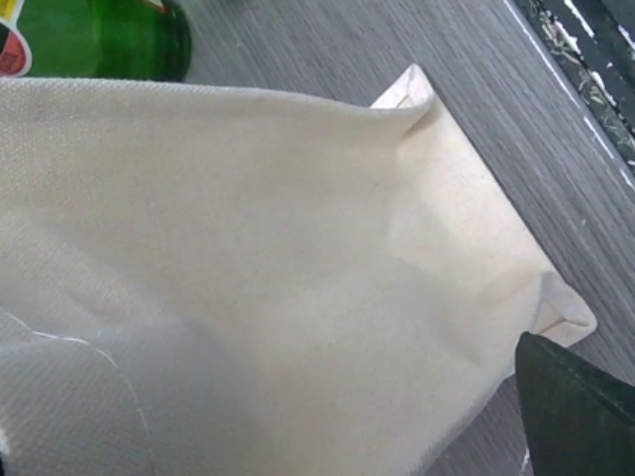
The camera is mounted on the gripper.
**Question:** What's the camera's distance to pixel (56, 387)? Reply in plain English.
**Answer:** From the lens, pixel (56, 387) is about 86 millimeters away.

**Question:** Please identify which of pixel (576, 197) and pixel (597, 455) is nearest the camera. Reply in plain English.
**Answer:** Between pixel (576, 197) and pixel (597, 455), the lens is nearest to pixel (597, 455).

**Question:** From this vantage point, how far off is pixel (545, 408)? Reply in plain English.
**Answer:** From the lens, pixel (545, 408) is about 121 millimeters away.

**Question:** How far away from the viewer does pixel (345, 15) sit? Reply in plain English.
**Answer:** Pixel (345, 15) is at a depth of 310 millimeters.

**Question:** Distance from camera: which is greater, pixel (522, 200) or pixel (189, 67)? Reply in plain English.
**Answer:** Of pixel (522, 200) and pixel (189, 67), the camera is farther from pixel (189, 67).

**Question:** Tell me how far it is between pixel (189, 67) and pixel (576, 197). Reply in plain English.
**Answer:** The real-world distance between pixel (189, 67) and pixel (576, 197) is approximately 248 millimeters.

